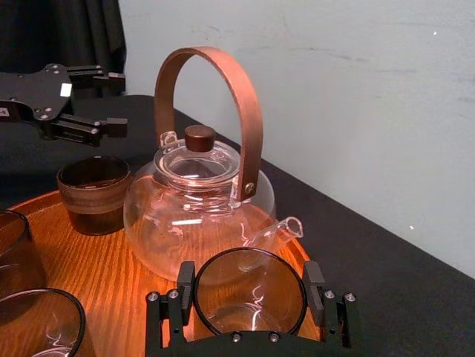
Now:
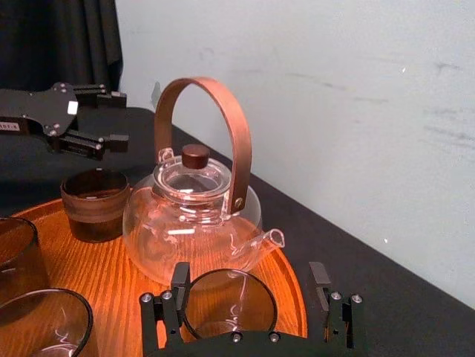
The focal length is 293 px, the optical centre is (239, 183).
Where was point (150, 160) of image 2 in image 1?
[152, 146]
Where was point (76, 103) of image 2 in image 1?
[69, 85]
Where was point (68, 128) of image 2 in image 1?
[61, 112]
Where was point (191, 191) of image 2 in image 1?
[197, 177]
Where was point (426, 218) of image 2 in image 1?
[459, 202]
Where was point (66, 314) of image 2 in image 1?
[57, 316]
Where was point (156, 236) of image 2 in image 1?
[159, 228]
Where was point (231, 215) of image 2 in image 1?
[241, 202]
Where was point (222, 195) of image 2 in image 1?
[230, 181]
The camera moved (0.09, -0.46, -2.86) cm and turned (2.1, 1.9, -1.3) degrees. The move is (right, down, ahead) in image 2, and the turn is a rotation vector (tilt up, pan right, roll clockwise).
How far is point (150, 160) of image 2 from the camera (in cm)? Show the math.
Same point in image 1: (152, 146)
Lens distortion: small
With the camera's turn undone = (152, 146) rotated by (-2.1, -1.9, 1.3) degrees = (142, 154)
Parallax in x = 142 - 150 = -8 px, too small to triangulate
Depth by eye ≈ 54.1 cm
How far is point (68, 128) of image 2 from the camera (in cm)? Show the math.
Same point in image 1: (61, 112)
Lens distortion: small
With the camera's turn undone = (61, 112) rotated by (-2.1, -1.9, 1.3) degrees = (51, 118)
Parallax in x = 51 - 68 = -17 px
Pixels from centre = 51 - 239 = -188 px
Depth = (focal length × move right - pixels from centre × move ahead) / parallax = (293 × 0.09 - (-188) × (-2.86)) / (-17) = (26.37 - 537.68) / (-17) = -511.31 / (-17) = 30.1 cm
